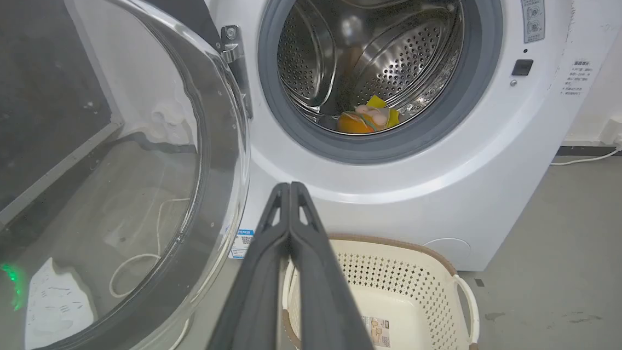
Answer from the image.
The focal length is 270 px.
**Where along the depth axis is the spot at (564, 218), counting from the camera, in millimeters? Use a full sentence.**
Measured from the camera, the spot at (564, 218) is 796 mm away.

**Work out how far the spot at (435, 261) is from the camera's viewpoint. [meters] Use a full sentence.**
Seen from the camera, the spot at (435, 261) lies at a depth of 0.530 m.

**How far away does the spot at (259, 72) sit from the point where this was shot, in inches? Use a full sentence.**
The camera is separated from the spot at (259, 72) by 16.0 in.

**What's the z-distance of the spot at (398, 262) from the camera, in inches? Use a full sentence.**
Along the camera's viewing axis, the spot at (398, 262) is 22.7 in out.

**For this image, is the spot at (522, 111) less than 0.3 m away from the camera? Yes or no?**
no

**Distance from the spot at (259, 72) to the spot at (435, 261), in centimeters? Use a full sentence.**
The distance of the spot at (435, 261) from the spot at (259, 72) is about 47.1 cm.

